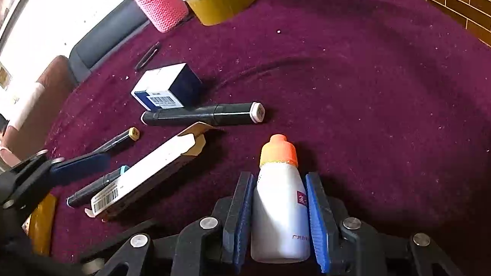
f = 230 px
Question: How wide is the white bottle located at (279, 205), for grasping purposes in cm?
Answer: 2.6

